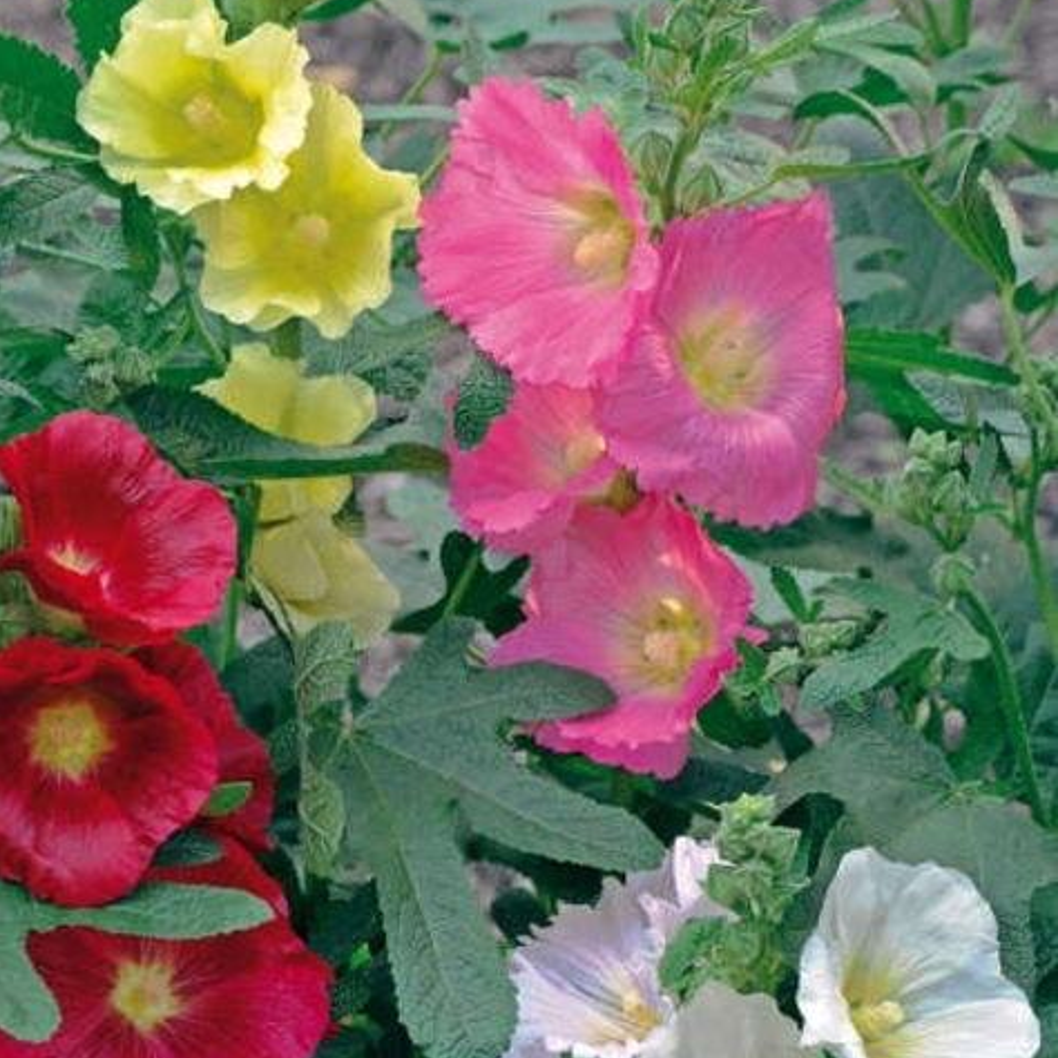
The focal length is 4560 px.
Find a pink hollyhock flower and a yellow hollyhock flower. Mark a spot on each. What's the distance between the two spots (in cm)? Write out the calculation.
Pink hollyhock flower: pixel (166, 1025), depth ≈ 134.2 cm
Yellow hollyhock flower: pixel (309, 231), depth ≈ 136.3 cm
Gap across the image ≈ 23.9 cm
Depth gap = 136.3 − 134.2 = 2.1 cm
Total distance = √(gap across the image² + depth gap²) = √(23.9² + 2.1²) = 24.0 cm
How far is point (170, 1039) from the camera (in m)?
1.341
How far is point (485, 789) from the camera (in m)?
1.354
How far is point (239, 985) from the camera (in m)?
1.337
